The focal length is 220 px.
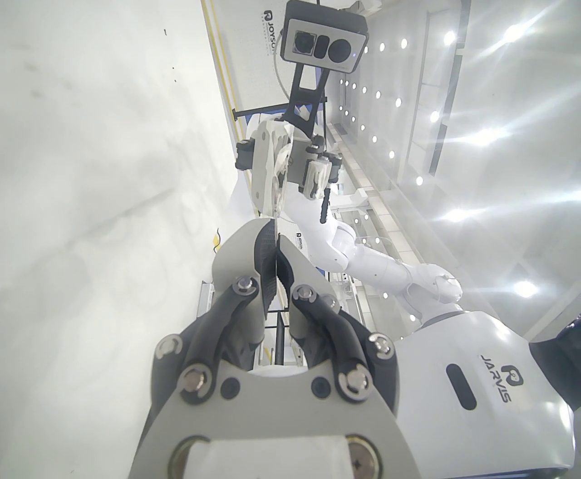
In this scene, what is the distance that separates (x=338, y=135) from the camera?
6898mm

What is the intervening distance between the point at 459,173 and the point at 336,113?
13.939ft

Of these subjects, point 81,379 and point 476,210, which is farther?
point 476,210

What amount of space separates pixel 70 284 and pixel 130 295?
64 millimetres

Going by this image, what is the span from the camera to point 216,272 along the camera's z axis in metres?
0.10

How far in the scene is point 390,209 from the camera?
5.67 m

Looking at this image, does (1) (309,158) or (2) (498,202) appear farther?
(2) (498,202)

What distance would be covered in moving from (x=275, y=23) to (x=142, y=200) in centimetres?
292.0

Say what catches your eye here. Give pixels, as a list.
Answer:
- thin key [274, 224]

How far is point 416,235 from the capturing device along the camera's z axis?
200.10 inches

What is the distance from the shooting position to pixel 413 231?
5151 mm

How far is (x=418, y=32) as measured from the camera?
3797 millimetres

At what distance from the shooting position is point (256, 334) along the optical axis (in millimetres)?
94

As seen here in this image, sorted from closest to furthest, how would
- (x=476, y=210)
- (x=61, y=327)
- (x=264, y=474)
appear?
(x=264, y=474)
(x=61, y=327)
(x=476, y=210)

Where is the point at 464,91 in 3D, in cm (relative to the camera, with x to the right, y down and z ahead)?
(306.2, -247.6, 337.8)

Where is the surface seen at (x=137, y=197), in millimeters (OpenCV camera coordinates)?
(-152, -44, 224)

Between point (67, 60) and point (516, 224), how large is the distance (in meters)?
4.95

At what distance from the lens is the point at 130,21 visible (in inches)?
8.43
